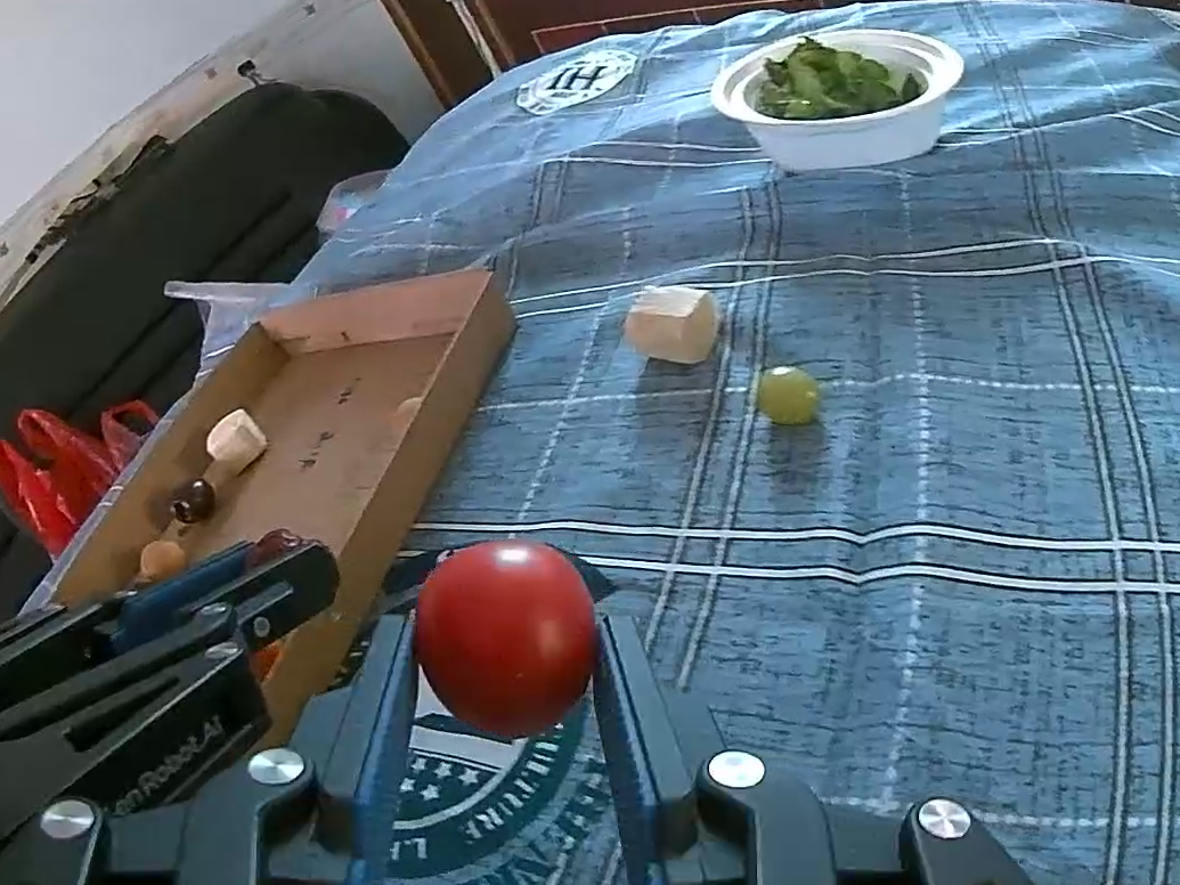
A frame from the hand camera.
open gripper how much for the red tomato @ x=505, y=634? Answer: About 2.9 cm, judging by the image.
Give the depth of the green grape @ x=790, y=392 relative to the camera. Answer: Around 23.6 cm.
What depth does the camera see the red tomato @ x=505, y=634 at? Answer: It's about 10.7 cm away.
